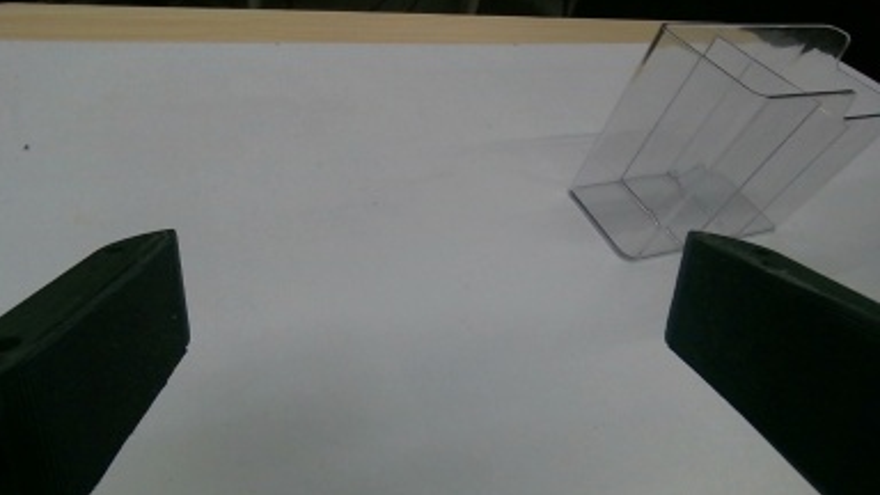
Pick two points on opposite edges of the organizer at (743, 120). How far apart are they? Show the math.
Actual size ≈ 16.6 cm
Opposite edges: (601, 230), (832, 27)
Size in the image = √((832 - 601)² + (230 - 27)²) = 308 px
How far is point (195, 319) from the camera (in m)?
0.20
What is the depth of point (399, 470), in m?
0.18
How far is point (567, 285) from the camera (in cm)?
24.9
